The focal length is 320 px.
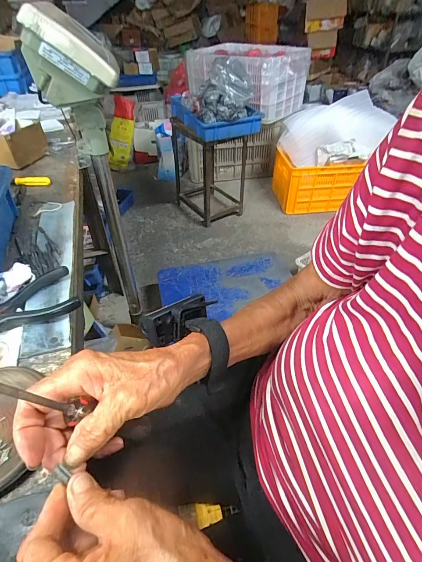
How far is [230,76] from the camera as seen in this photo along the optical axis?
1.24 meters

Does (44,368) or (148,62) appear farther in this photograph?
(148,62)

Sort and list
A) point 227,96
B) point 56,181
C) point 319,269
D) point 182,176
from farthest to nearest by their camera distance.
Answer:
point 182,176, point 227,96, point 56,181, point 319,269

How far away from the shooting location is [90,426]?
0.21 metres

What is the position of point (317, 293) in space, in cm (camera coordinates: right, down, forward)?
(11.2, 1.4, 34.0)

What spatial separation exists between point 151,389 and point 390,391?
0.17 metres

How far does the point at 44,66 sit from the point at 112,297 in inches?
34.97

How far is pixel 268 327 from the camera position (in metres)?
0.34

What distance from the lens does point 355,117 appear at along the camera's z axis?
158.2cm

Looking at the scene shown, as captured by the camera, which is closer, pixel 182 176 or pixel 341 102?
pixel 341 102

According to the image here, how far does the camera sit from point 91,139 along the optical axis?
2.321 ft

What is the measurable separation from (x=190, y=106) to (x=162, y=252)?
659mm

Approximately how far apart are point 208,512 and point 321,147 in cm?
166.8

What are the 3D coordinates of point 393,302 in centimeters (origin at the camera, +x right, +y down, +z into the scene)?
(12.8, 1.5, 22.7)

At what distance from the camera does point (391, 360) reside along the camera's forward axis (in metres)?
0.23

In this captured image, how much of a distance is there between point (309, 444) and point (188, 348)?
0.421ft

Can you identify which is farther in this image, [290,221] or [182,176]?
[182,176]

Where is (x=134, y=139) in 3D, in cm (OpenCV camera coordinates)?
(-50.9, -94.3, 215.6)

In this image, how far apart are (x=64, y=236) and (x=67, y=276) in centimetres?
11.0

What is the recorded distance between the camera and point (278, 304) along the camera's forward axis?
0.35 m

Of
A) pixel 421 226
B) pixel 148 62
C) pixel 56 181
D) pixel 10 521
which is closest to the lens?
pixel 421 226

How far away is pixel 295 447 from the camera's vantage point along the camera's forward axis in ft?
0.93

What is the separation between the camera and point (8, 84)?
3.869ft
